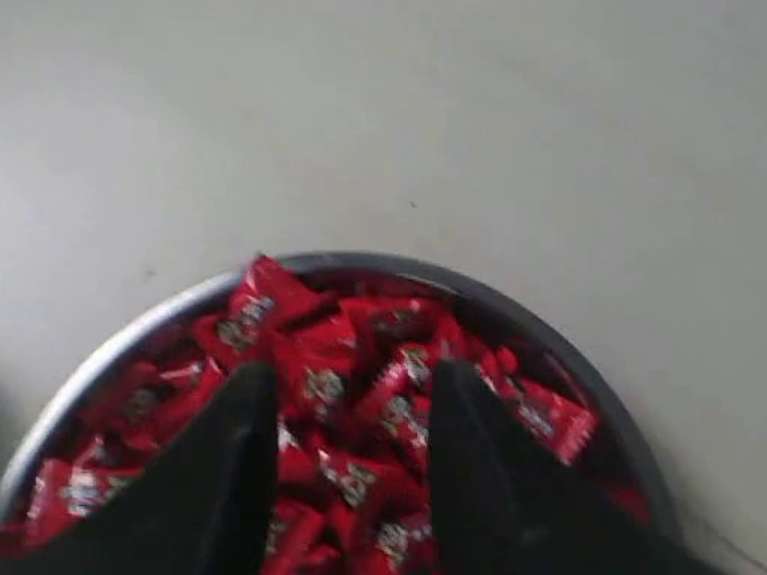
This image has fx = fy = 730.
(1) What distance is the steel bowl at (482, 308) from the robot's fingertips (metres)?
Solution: 0.163
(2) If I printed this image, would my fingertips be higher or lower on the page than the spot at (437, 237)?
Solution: lower
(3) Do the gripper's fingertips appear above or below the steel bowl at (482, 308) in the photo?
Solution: below
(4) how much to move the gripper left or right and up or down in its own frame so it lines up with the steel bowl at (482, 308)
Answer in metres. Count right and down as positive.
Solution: 0.049, 0.056
